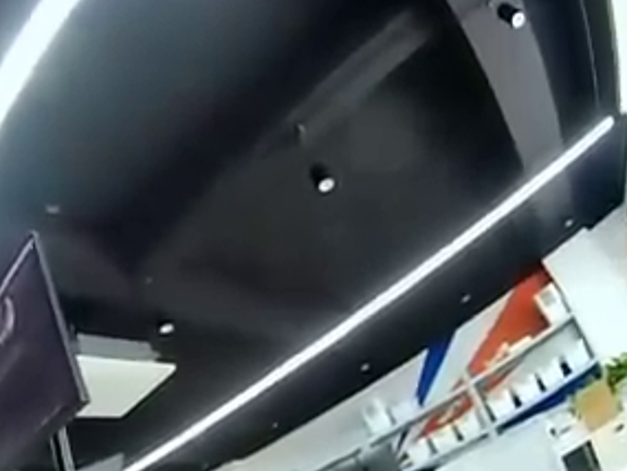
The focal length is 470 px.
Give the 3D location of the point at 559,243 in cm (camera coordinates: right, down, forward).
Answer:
(310.6, -10.3, 528.2)

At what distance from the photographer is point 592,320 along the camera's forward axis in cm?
454.2

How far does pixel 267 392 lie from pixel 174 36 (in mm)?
4157

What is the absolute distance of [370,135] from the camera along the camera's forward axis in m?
3.273

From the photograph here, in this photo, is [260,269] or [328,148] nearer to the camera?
[328,148]

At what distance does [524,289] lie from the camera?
5.305 meters

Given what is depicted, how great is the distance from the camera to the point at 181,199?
2984mm

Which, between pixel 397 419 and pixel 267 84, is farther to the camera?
pixel 397 419

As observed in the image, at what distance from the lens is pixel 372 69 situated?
2.891 m

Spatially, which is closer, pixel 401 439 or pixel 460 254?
pixel 460 254

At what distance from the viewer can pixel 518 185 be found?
3952 mm

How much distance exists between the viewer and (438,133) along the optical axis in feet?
11.491

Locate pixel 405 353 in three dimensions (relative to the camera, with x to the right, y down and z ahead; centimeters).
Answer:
(122.6, 145.4, 581.2)

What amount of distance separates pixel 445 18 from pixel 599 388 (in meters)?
2.466

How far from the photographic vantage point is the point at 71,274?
9.663 ft

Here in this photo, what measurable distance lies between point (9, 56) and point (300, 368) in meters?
4.300

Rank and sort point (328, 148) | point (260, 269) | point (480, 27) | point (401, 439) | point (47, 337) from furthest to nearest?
point (401, 439) → point (260, 269) → point (328, 148) → point (480, 27) → point (47, 337)

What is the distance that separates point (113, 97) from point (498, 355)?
4.790 metres

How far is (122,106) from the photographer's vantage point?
2373mm

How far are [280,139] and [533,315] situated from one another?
3784mm

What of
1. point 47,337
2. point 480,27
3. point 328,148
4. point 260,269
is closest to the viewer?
point 47,337

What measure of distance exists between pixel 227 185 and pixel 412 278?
2.019 m

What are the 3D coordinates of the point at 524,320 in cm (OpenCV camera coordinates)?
(256.1, 83.6, 511.4)
